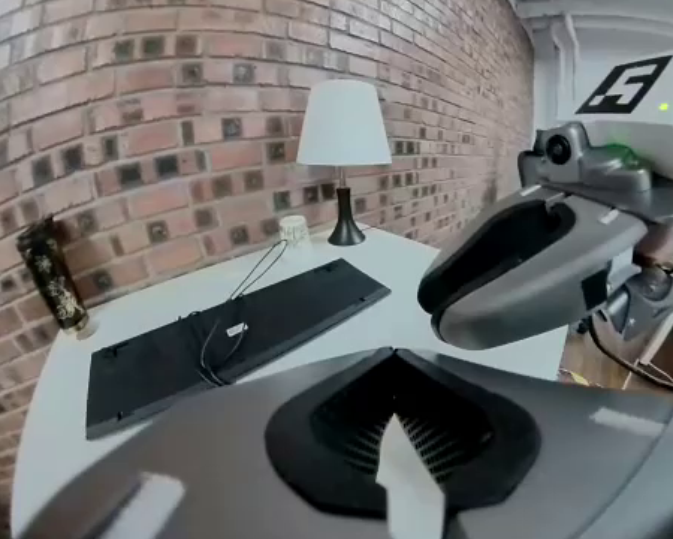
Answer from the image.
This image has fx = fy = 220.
Q: Less than 340cm from the camera: is that where the point at x=524, y=114 is? (Y/N)
A: Y
Q: With the point at x=419, y=325 as zero, what's the depth of the point at x=422, y=223?
A: Around 64.5cm, I think.
Q: Please tell me the depth of the point at x=563, y=71 as seen from the camera.
A: That's 101.2cm.
